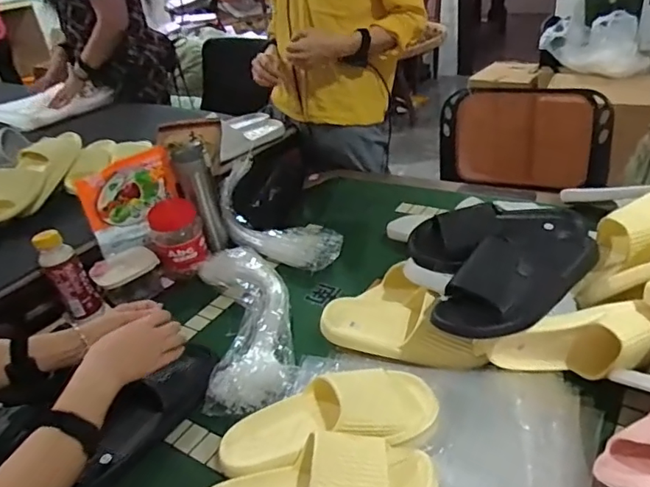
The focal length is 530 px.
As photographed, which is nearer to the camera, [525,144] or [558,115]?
[558,115]

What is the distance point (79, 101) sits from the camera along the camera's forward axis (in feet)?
5.408

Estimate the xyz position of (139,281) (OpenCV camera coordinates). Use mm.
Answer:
(-329, 68, 958)

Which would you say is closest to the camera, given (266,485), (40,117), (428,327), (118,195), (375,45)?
(266,485)

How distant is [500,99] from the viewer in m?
2.195

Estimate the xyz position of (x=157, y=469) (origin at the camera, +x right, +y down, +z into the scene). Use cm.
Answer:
(-20.3, 27.7, 65.6)

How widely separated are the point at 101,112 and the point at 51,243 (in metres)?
0.919

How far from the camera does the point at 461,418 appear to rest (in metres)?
0.613

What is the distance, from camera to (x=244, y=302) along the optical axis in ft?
2.816

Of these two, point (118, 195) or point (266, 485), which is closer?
point (266, 485)

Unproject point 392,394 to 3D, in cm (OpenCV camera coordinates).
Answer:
(8.1, 18.0, 62.4)

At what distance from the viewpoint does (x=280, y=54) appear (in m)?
1.282

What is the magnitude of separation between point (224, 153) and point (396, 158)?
1.909m

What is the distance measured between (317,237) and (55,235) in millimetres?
441

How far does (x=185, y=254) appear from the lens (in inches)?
38.53

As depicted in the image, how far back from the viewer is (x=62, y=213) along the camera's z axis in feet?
3.776

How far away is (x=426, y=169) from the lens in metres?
2.463

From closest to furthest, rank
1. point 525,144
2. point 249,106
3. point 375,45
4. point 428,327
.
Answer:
point 428,327
point 375,45
point 249,106
point 525,144

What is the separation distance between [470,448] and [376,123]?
888 millimetres

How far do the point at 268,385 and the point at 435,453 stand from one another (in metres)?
0.247

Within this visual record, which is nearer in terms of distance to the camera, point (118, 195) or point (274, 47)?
point (118, 195)

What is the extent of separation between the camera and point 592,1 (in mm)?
2070

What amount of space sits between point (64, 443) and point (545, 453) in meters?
0.503
